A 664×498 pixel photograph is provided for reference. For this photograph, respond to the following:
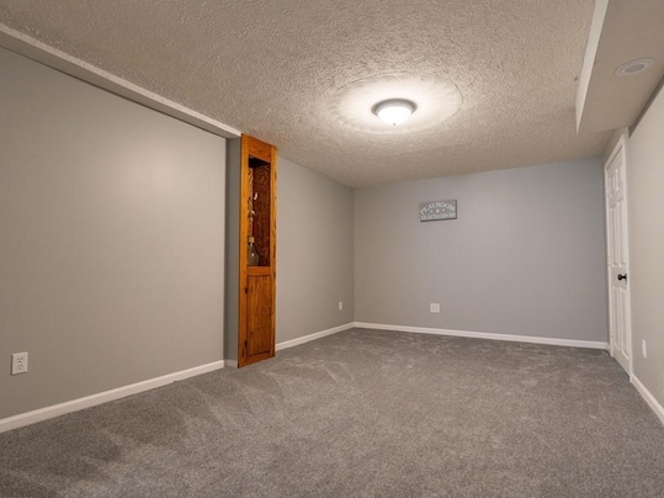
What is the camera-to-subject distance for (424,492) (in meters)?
1.46

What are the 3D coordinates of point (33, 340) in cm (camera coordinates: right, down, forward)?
(-174, 54, 220)

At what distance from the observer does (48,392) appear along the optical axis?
2.24m

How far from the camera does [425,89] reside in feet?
8.45

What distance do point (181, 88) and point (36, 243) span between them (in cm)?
136

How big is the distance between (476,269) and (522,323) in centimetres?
85

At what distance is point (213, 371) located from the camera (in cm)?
326

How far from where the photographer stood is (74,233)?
7.87ft

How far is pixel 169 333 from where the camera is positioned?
295 centimetres

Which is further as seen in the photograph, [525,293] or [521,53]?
[525,293]

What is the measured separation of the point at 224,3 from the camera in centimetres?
179

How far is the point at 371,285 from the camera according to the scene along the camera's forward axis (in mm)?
5514

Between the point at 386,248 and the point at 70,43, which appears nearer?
the point at 70,43

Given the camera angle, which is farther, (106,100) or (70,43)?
(106,100)

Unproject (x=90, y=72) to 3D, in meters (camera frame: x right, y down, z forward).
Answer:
(-1.51, -1.10, 2.36)

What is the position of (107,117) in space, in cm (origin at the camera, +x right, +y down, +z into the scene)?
(-156, -91, 261)

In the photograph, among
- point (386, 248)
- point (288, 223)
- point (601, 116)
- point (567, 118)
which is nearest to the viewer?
point (601, 116)

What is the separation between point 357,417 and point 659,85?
2652 millimetres

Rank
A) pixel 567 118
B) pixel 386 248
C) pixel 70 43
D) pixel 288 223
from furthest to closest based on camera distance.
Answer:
pixel 386 248 → pixel 288 223 → pixel 567 118 → pixel 70 43

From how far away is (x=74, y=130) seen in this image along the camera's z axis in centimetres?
243

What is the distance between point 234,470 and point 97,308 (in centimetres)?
153

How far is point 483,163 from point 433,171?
65cm

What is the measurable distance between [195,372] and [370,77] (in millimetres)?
2696
